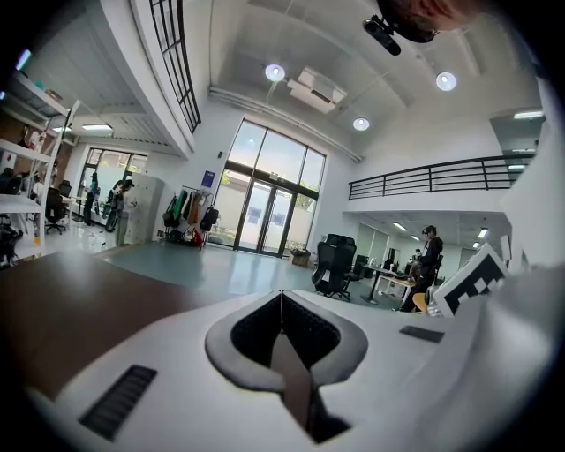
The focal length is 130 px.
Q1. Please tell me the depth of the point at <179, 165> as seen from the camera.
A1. 10.2 ft

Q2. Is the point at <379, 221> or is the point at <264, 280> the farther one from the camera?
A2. The point at <379, 221>

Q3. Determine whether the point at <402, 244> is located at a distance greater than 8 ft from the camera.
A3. Yes

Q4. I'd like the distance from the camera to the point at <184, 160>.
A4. 10.3 ft

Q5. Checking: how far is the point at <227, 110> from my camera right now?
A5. 11.3 ft

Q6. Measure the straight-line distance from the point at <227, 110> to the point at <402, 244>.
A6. 32.1 ft

